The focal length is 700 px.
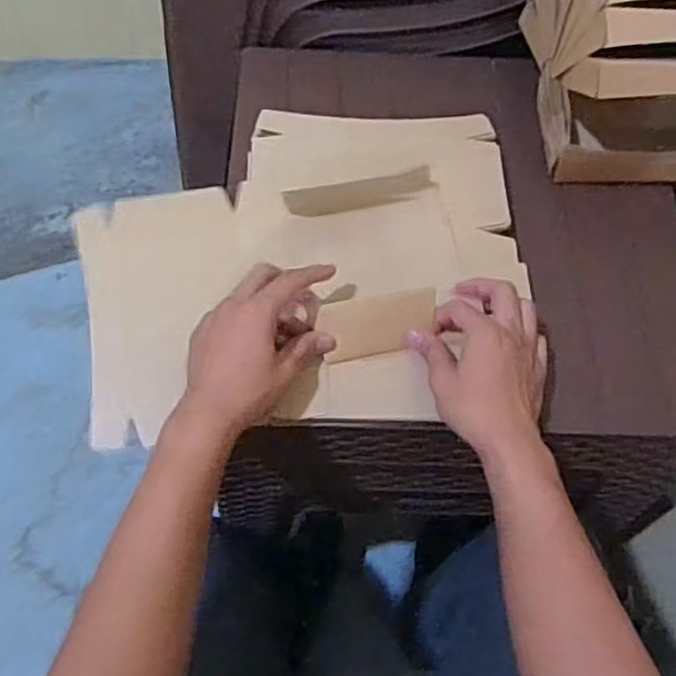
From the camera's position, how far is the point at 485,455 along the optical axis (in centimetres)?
50.1

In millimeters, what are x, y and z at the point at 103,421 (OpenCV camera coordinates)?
(-182, 65, 546)

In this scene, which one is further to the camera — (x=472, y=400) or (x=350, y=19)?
(x=350, y=19)

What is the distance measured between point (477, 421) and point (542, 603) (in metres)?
0.13

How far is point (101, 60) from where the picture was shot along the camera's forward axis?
1573 mm

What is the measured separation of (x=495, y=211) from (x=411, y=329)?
15.9 cm

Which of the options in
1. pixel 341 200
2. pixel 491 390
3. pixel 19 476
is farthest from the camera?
pixel 19 476

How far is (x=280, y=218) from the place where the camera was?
632 millimetres

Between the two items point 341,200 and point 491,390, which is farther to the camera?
point 341,200

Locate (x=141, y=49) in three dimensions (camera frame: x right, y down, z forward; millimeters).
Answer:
(-440, -646, 1573)

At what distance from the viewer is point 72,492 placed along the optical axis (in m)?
1.15

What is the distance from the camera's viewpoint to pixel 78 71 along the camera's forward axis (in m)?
1.55

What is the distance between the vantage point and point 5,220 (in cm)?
138.5

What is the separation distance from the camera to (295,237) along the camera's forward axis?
2.051 feet

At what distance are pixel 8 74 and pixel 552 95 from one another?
1.30 metres

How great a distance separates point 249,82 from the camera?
73.4 centimetres

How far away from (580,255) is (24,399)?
37.92 inches

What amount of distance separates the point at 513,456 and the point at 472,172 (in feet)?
1.01

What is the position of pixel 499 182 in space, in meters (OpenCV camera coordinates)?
(0.157, -0.151, 0.683)

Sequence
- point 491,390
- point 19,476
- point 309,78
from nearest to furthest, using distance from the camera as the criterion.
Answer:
point 491,390
point 309,78
point 19,476

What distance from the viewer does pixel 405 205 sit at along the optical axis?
66.1 centimetres

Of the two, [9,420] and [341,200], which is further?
[9,420]

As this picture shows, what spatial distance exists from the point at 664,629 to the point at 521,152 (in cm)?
56.5
